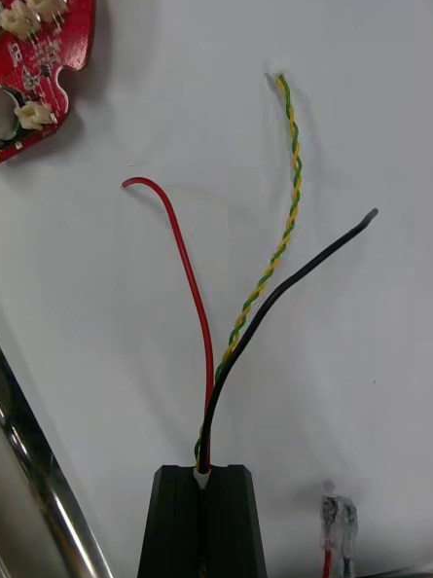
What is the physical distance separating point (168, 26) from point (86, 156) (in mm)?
49

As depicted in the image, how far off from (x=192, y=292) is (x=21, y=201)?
71 mm

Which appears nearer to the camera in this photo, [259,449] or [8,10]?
[8,10]

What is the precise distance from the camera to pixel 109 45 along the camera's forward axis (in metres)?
0.124

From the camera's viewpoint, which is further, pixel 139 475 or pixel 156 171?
pixel 139 475

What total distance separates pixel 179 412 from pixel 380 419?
72mm

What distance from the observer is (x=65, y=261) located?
14.0cm

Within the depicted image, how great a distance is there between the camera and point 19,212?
140 mm

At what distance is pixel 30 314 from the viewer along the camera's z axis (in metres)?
0.147

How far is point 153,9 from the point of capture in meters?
0.120

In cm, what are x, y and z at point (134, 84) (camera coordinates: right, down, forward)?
(-2.7, -6.7, 12.5)

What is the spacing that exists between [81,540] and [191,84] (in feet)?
0.605

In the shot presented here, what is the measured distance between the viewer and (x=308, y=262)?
5.05 inches

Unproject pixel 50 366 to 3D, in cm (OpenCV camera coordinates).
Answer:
(-6.6, 3.1, 15.0)

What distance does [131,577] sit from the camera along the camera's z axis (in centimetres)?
16.3

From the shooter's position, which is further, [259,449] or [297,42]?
[259,449]

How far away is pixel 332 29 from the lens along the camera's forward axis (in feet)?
0.377

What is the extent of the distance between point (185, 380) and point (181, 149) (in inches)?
3.23

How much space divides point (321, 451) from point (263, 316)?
0.055 meters

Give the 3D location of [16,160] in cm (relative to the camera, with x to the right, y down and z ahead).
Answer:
(-7.2, -4.7, 13.6)

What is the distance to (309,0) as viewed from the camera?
0.375ft
